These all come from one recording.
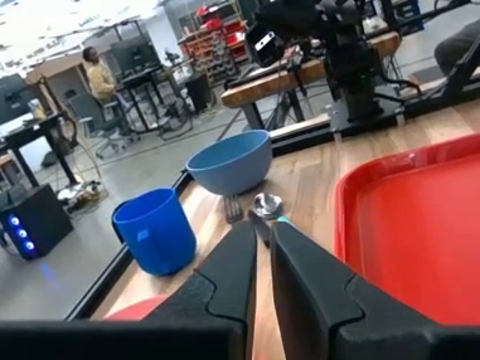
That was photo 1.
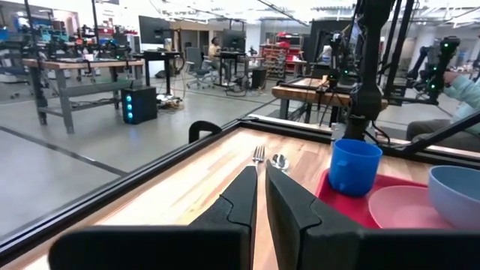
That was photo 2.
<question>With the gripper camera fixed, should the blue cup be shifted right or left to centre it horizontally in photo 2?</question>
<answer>left</answer>
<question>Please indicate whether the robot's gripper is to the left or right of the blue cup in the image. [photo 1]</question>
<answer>right</answer>
